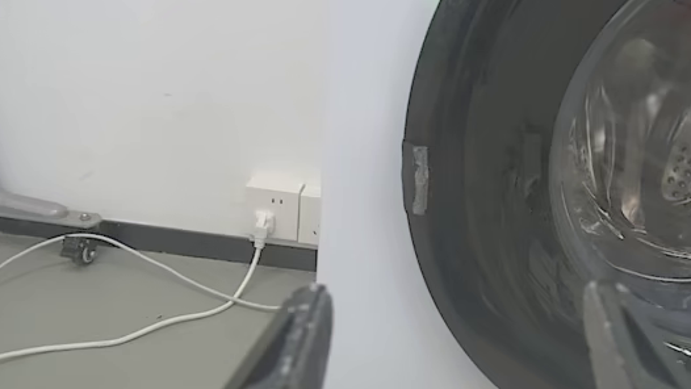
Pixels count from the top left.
the surface at (356, 196) camera range (cm): 47
viewer distance to the surface at (293, 184) (cm): 120
relative depth the surface at (158, 114) wrt the surface at (401, 113) (cm): 75
the surface at (364, 206) depth (cm): 48
Euclidean the surface at (356, 196)–the surface at (364, 206) (cm): 1
the surface at (336, 114) depth (from camera) (cm): 45
